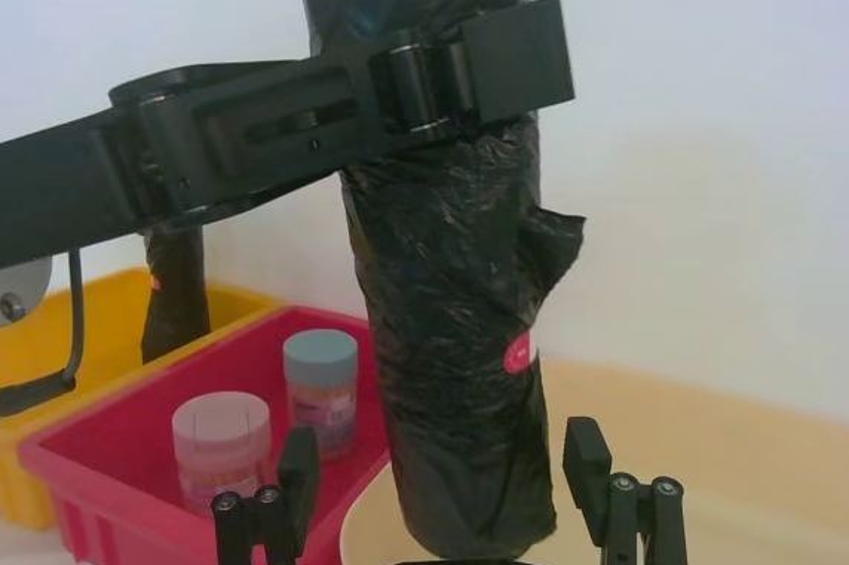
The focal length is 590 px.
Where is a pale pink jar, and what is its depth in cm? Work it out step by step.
Location: (224, 436)
Opposite edges: (176, 457), (270, 447)
Size in the image = sqrt((270 - 176)**2 + (457 - 447)**2) = 95 px
Real size ~ 4.7 cm
Distance = focal length * real size / size in the image = 590 * 4.7 / 95 = 29.2 cm
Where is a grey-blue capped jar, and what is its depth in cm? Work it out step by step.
Location: (319, 392)
Opposite edges: (321, 329), (321, 454)
Size in the image = 454 - 329 = 125 px
Real size ~ 8.5 cm
Distance = focal length * real size / size in the image = 590 * 8.5 / 125 = 40.1 cm
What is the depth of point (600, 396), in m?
0.392
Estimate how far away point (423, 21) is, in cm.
12.0
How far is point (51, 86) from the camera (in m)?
0.535
